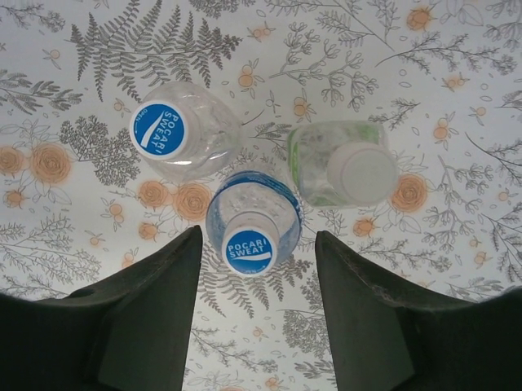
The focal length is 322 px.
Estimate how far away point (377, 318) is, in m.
0.07
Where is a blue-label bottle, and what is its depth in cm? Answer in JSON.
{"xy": [281, 204], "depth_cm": 19.4}
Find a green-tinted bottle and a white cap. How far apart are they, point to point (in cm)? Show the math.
Green-tinted bottle: at (318, 163), depth ≈ 19.5 cm
White cap: at (360, 173), depth ≈ 15.8 cm
Offset across the image ≈ 1.7 cm
Depth offset = 19.5 - 15.8 = 3.7 cm
Straight-line distance = √(offset across the image² + depth offset²) = √(1.7² + 3.7²) = 4.1 cm
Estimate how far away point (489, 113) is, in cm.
30.6
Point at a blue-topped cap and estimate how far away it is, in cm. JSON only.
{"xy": [158, 130], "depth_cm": 15.3}
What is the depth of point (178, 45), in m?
0.30
